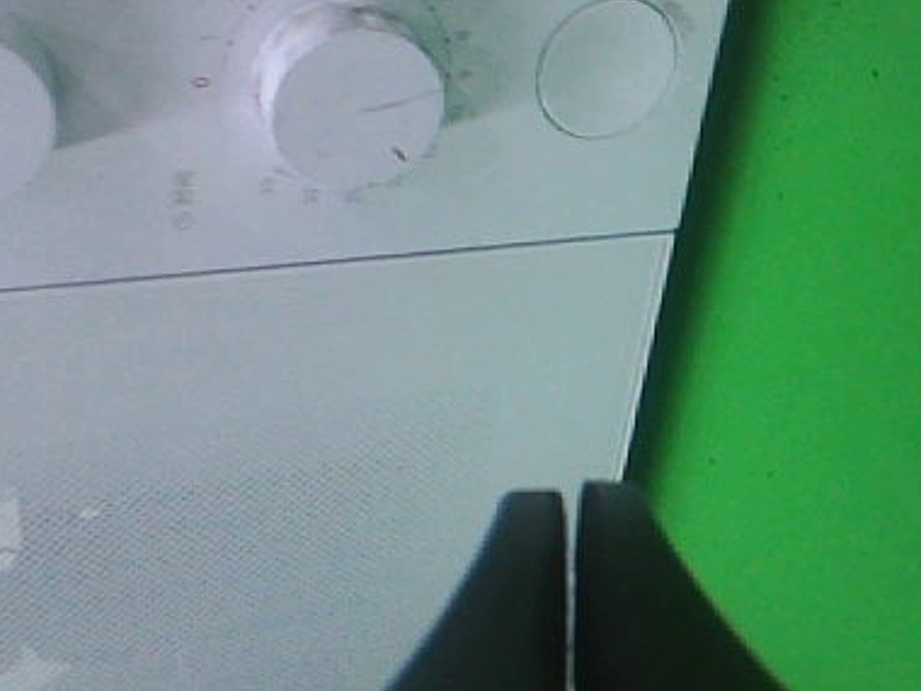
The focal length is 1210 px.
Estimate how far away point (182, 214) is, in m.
0.26
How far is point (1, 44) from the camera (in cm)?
21.5
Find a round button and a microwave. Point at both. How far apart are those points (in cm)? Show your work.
Round button: at (607, 64), depth ~ 27.7 cm
Microwave: at (241, 73), depth ~ 24.6 cm
Difference in the image plane ~ 7.6 cm
Depth difference = 27.7 - 24.6 = 3.1 cm
Straight-line distance = sqrt(difference in the image plane**2 + depth difference**2) = sqrt(7.6**2 + 3.1**2) = 8.2 cm
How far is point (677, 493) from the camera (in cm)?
36.0
